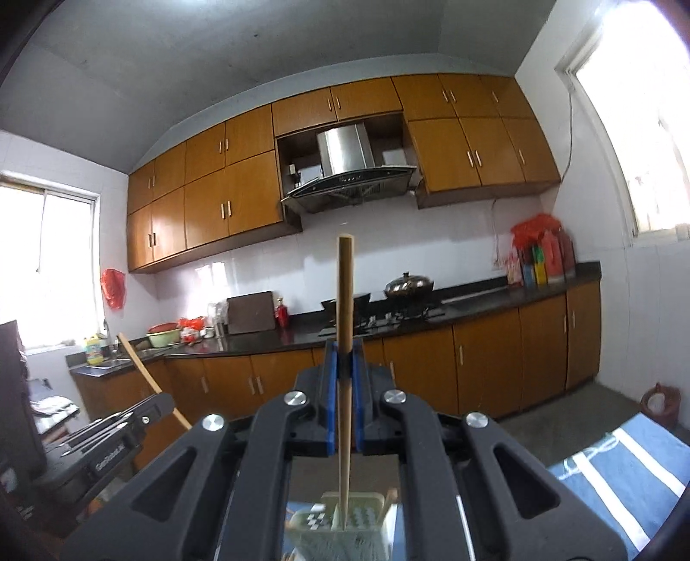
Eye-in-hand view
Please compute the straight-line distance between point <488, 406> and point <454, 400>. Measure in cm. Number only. 24.0
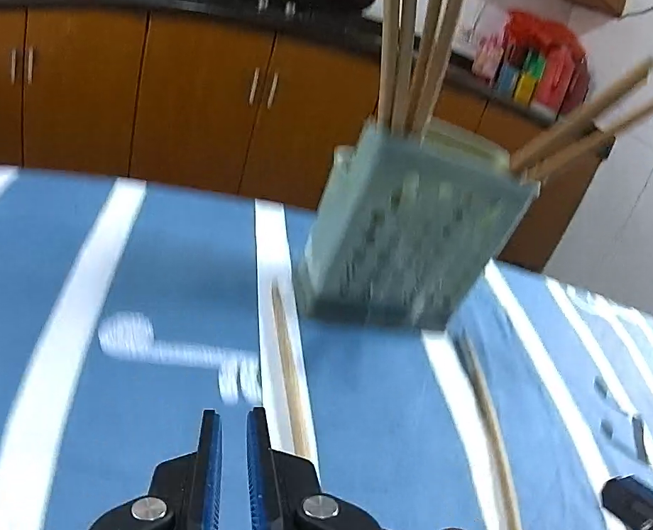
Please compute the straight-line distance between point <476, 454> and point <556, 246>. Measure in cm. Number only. 206.7
